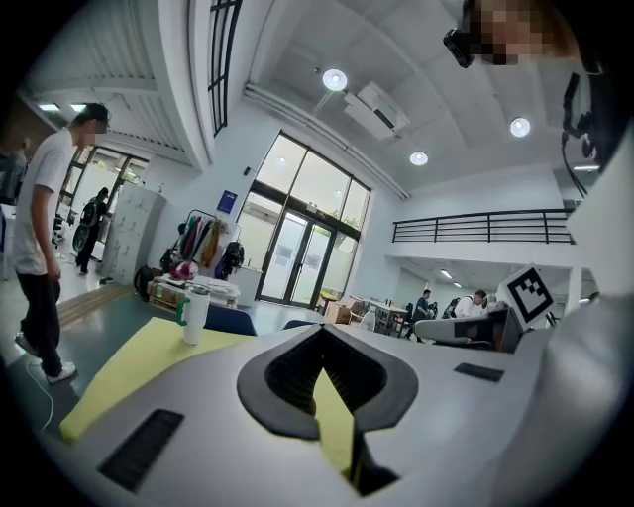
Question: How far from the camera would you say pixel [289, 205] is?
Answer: 11.9 feet

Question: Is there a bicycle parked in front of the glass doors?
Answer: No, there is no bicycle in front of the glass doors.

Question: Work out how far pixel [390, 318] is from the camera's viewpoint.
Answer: 10.2 feet

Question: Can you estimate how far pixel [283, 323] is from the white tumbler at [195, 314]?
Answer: 7.9 feet

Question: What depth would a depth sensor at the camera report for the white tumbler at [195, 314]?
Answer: 1.4 feet

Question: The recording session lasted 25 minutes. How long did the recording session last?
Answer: The recording session lasted 25 minutes.

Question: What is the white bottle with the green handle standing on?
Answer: A yellow-green tabletop

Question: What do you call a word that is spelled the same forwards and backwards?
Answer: A word spelled the same forwards and backwards is called a palindrome.

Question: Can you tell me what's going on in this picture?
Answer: A wide-angle view from a gripper shows a bright, high-ceilinged workspace with people standing and sitting, a yellow-green table, hanging clothes and tall glass doors.

